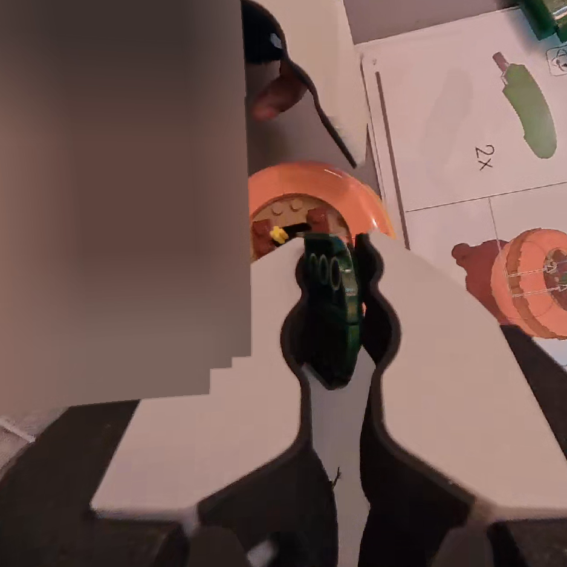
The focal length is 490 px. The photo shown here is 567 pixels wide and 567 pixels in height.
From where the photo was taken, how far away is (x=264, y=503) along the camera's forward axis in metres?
0.07

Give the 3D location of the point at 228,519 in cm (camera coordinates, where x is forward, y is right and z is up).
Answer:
(6.7, -0.6, -3.1)

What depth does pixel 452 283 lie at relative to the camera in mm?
102

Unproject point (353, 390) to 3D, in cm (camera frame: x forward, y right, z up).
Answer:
(25.6, 4.1, -5.6)

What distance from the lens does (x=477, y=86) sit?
0.835 ft

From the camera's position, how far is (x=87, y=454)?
0.07 metres

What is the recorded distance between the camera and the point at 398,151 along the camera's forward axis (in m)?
0.26

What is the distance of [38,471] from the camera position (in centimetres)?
7.3

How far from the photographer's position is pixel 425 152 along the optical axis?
0.26 meters

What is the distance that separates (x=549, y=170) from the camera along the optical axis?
240 millimetres

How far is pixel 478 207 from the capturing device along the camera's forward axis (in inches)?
9.73
